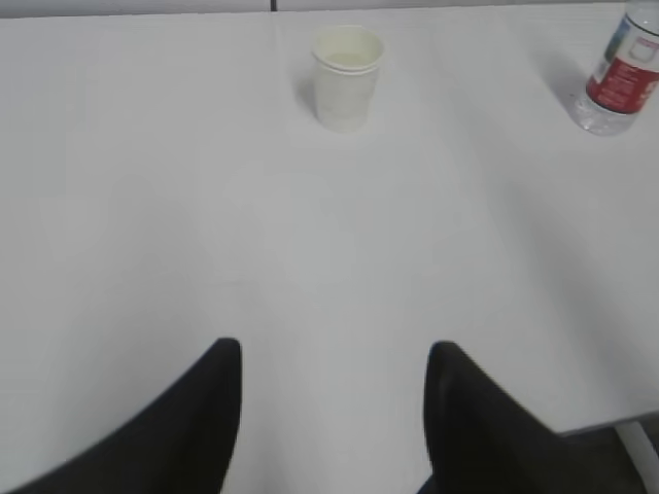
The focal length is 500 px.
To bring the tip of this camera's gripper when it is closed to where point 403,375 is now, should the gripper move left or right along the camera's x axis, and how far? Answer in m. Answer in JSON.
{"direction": "right", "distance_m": 0.050}

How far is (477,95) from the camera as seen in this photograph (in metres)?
0.586

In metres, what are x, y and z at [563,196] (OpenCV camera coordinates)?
(0.225, -0.033, 0.489)

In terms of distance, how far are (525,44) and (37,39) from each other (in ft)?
1.958

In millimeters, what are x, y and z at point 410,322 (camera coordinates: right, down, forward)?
(61, 70, 386)

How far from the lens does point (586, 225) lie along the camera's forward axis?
18.33 inches

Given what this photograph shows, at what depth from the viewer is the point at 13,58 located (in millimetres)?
559

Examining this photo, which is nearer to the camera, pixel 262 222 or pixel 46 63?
pixel 262 222

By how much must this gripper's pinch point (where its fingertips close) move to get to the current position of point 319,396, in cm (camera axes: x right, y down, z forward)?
(-0.9, 8.1, 22.3)

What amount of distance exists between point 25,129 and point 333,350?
1.204 feet

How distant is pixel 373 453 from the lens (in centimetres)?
32.3

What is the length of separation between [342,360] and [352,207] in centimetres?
15.0

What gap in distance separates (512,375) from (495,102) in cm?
33.4

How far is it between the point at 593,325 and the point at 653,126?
30.4 cm

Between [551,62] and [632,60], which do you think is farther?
[551,62]

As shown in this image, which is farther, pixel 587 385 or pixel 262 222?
pixel 262 222

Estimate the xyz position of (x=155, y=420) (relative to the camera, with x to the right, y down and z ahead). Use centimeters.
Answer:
(-2.8, 3.1, 8.2)

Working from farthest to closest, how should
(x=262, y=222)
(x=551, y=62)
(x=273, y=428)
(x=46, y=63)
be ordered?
(x=551, y=62) > (x=46, y=63) > (x=262, y=222) > (x=273, y=428)

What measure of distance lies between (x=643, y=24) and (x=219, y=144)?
0.397 metres

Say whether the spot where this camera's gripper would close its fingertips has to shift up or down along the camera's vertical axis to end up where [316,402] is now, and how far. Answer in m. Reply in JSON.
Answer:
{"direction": "down", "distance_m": 0.084}

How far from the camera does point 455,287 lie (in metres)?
0.410

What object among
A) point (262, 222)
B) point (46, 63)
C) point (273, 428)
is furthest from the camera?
point (46, 63)

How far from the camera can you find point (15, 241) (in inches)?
15.94

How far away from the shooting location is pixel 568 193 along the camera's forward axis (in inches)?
19.33

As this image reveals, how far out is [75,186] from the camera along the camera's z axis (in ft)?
1.466

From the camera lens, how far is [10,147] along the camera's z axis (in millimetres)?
471

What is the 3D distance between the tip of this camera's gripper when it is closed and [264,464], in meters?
0.228
